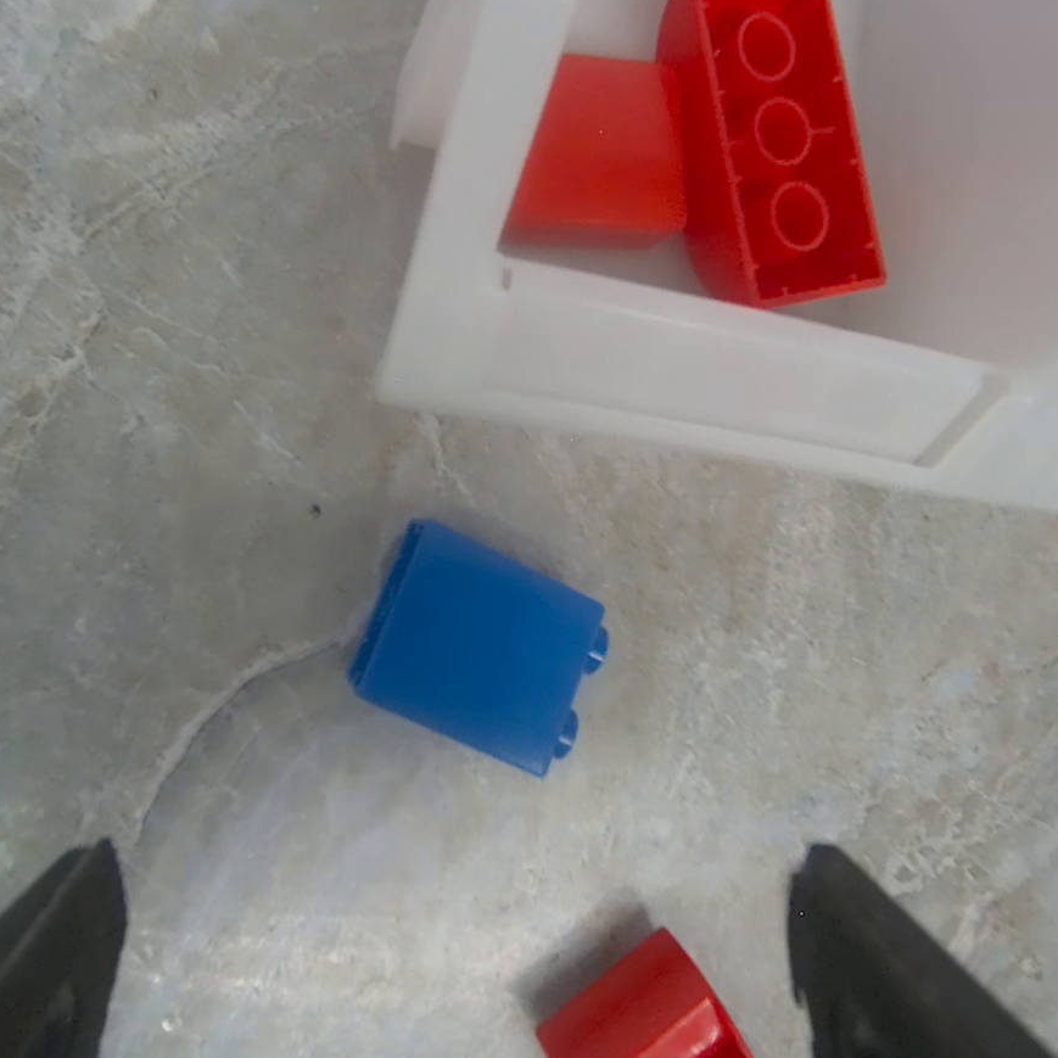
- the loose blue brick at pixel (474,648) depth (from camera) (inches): 6
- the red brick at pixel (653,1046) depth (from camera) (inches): 6
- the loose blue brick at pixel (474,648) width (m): 0.04
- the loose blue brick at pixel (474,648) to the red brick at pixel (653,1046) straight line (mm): 73
